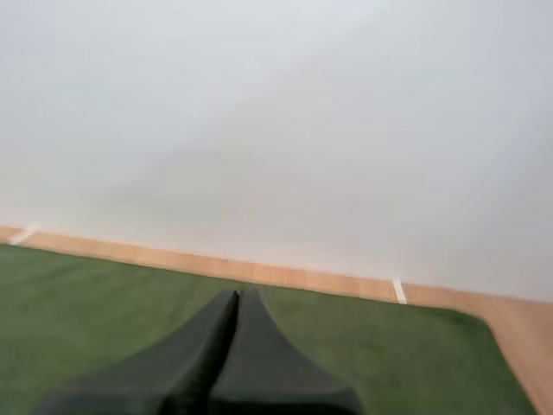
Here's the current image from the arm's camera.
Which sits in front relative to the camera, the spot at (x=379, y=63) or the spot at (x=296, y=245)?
spot at (x=379, y=63)

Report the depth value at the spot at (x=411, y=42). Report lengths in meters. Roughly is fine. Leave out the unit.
0.39

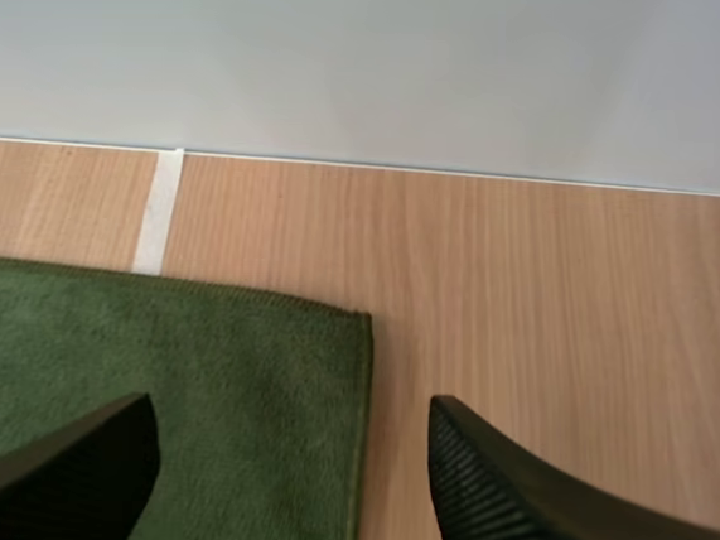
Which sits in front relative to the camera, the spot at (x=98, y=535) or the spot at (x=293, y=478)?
spot at (x=98, y=535)

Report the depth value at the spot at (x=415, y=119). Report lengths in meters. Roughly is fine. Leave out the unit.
0.18

